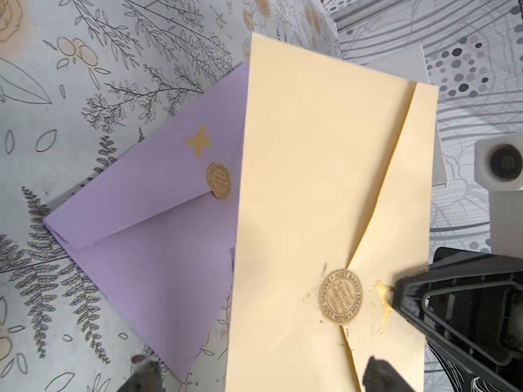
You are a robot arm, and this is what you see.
Input: Work out how much the end effector should move sideways and vertically to point at the long cream envelope at 308,190.
Output: 0.024 meters to the right, 0.024 meters up.
Input: Is the purple envelope at 157,228 within a radius of 0.049 meters around the gripper fingertips? (yes/no)
Output: No.
Input: What distance along the pointing axis separates the jaws from the round gold seal at 341,295?
Output: Roughly 0.054 meters.
Input: Gripper needs to go left or right to reach the round gold seal at 341,295?
Output: Right.
Input: What is the remaining forward travel for the fingers to reach the long cream envelope at 308,190?
Output: Roughly 0.074 meters.
